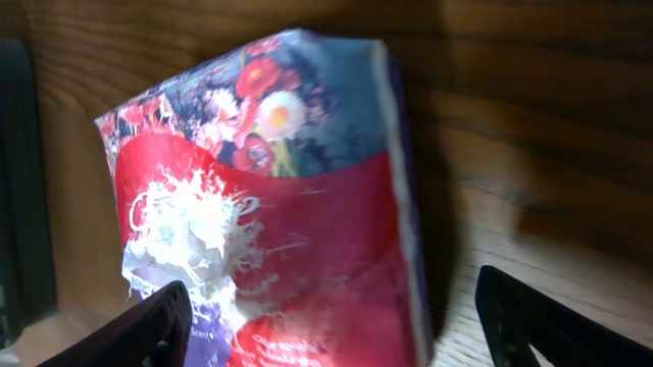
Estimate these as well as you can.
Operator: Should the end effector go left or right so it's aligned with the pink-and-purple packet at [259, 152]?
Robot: Left.
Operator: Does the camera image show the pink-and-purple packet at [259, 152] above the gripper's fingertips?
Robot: Yes.
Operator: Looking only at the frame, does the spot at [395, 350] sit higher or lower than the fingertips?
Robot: Lower.
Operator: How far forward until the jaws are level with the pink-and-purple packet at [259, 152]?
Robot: Roughly 11 mm.
